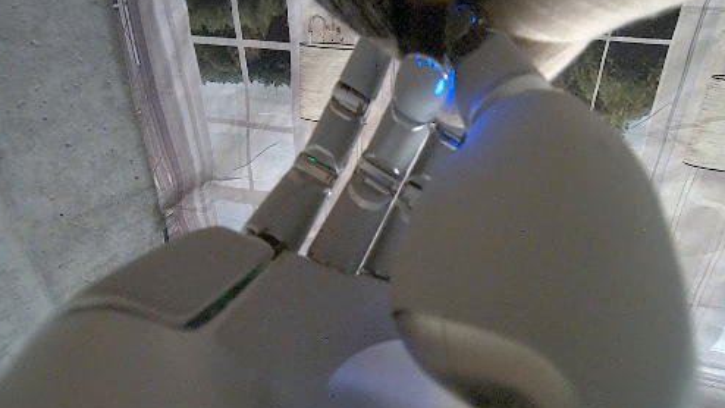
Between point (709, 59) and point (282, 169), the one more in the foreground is point (709, 59).
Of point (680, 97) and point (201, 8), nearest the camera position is point (680, 97).
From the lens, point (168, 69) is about 24 inches away.
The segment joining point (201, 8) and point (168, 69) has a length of 5 inches.
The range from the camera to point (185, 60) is 23 inches.
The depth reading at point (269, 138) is 24 inches.
